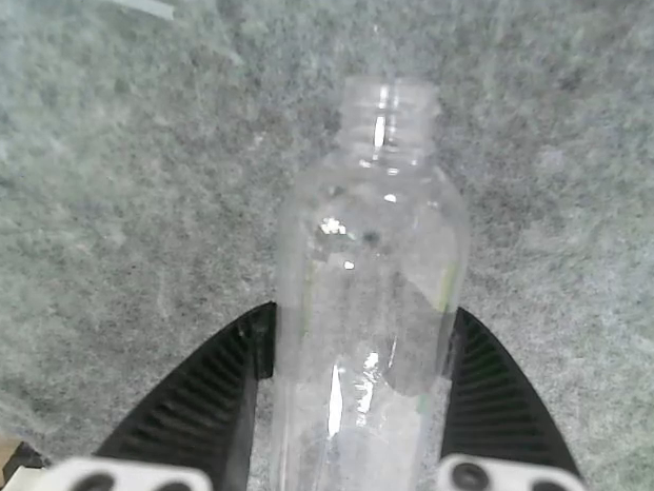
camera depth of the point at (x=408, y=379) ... 149 mm
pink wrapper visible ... NO
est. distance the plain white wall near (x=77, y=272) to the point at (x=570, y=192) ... Plain white wall not found
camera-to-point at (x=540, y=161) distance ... 142 mm
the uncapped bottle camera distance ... 140 mm
